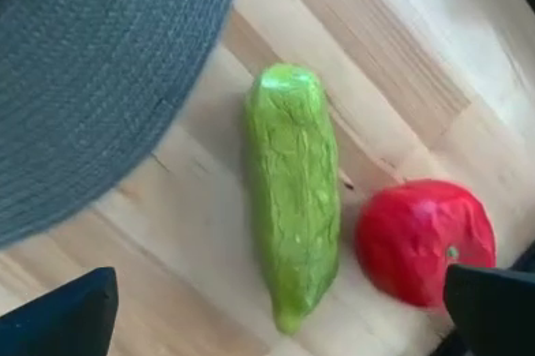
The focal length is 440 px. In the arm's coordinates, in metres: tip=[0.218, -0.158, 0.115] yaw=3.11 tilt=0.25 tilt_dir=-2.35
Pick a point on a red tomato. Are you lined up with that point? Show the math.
Red tomato: at (426, 240)
Where the gripper would land: (219, 199)
Error right in the picture ≈ 0.090 m
Error up in the picture ≈ -0.013 m
Picture right, in the arm's axes = (cos(yaw), sin(yaw)) = (cos(3.11), sin(3.11)) = (-1.000, 0.032)
Picture up, in the arm's axes = (-sin(yaw), cos(yaw)) = (-0.032, -1.000)
Move = error right · picture right + error up · picture up = 0.090 · (-1.000, 0.032) + (-0.013) · (-0.032, -1.000) = (-0.090, 0.016) m
New position = tip + move = (0.218, -0.158) + (-0.090, 0.016) = (0.128, -0.142) m
Distance to move = √((-0.090)² + 0.016²) = 0.091 m
Lined up (within 0.02 m)? 0.091 ≥ 0.02, so no
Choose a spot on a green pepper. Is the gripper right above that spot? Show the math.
Green pepper: at (292, 195)
Where the gripper would land: (219, 199)
Error right in the picture ≈ 0.030 m
Error up in the picture ≈ 0.007 m
Picture right, in the arm's axes = (cos(yaw), sin(yaw)) = (cos(3.11), sin(3.11)) = (-1.000, 0.032)
Picture up, in the arm's axes = (-sin(yaw), cos(yaw)) = (-0.032, -1.000)
Move = error right · picture right + error up · picture up = 0.030 · (-1.000, 0.032) + 0.007 · (-0.032, -1.000) = (-0.030, -0.006) m
New position = tip + move = (0.218, -0.158) + (-0.030, -0.006) = (0.188, -0.164) m
Distance to move = √((-0.030)² + (-0.006)²) = 0.031 m
Lined up (within 0.02 m)? 0.031 ≥ 0.02, so no
